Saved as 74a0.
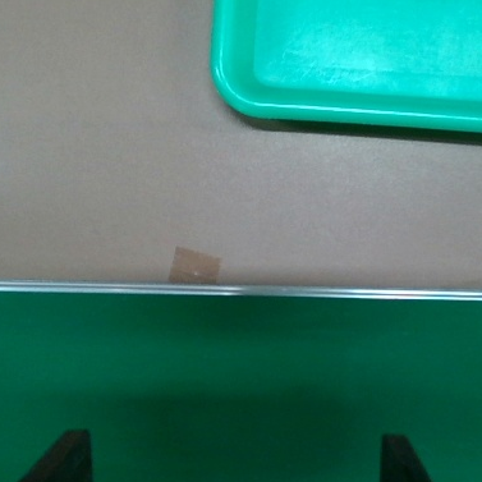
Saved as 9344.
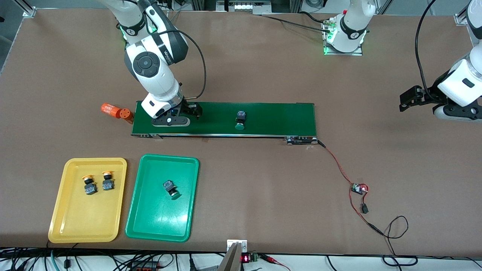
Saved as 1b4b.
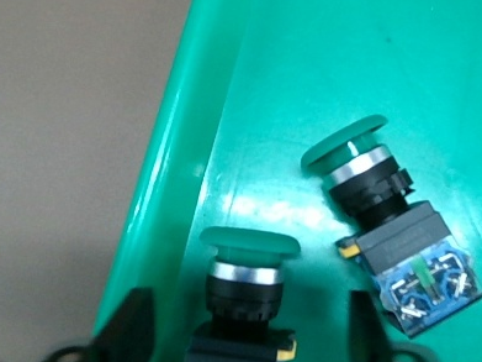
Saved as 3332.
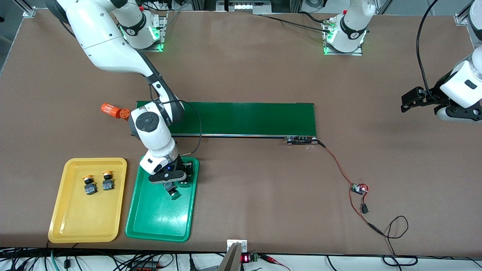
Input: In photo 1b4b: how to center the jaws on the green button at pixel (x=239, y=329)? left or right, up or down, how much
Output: Jog 0.006 m left and 0.010 m down.
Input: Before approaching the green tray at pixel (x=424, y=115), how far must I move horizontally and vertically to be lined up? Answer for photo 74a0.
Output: 0.093 m right and 0.128 m up in the end effector's frame.
